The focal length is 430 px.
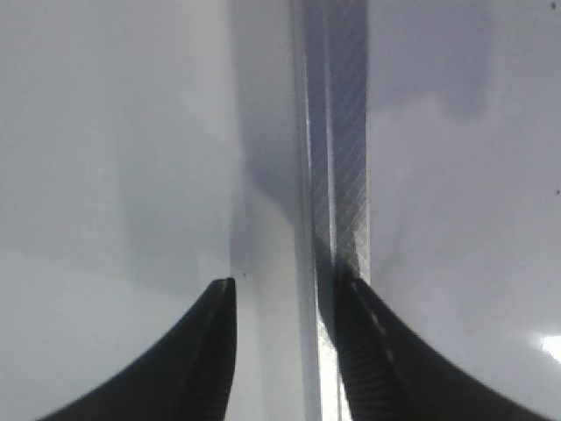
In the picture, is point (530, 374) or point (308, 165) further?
point (530, 374)

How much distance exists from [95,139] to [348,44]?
0.071m

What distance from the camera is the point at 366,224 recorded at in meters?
0.122

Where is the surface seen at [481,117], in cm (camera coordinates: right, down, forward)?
(5.4, -2.1, 11.6)

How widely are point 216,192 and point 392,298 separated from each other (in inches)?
2.40

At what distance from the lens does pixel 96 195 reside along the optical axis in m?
0.122

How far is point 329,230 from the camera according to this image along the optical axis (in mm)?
121

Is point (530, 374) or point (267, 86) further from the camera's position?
point (530, 374)

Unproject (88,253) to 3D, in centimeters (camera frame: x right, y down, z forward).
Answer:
(-5.6, 1.7, 12.6)

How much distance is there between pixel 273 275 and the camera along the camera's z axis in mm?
132

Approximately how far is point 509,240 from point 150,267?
0.348 feet

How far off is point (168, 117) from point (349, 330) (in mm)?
72

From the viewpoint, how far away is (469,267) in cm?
12.9

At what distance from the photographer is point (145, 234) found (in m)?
0.126

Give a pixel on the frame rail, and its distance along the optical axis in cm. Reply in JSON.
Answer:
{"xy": [337, 175], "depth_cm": 11.7}

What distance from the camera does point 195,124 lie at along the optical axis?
0.118 m

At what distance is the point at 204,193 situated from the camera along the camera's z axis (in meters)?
0.124

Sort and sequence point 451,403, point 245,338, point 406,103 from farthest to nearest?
point 245,338
point 406,103
point 451,403
